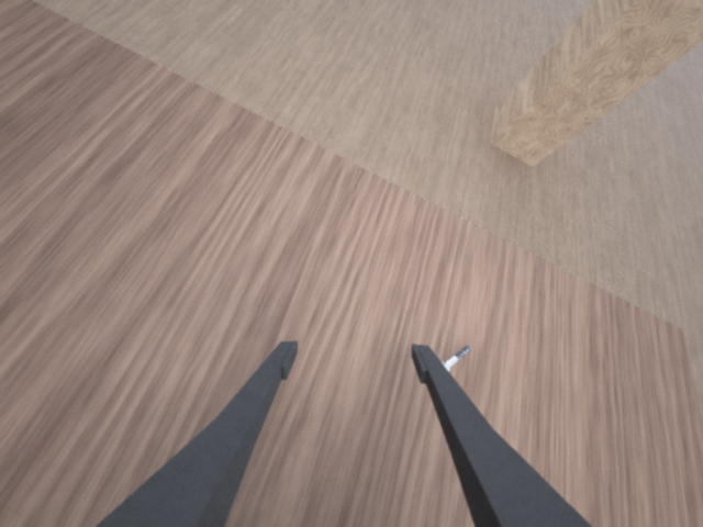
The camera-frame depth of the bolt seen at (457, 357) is 174mm.
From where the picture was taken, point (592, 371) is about 207mm away.
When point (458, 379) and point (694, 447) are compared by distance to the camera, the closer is point (458, 379).
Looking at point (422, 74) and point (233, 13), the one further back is point (422, 74).
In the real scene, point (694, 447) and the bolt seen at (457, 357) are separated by 199mm, point to point.
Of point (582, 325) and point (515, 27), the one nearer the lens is point (582, 325).
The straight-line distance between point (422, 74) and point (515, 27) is 888mm.
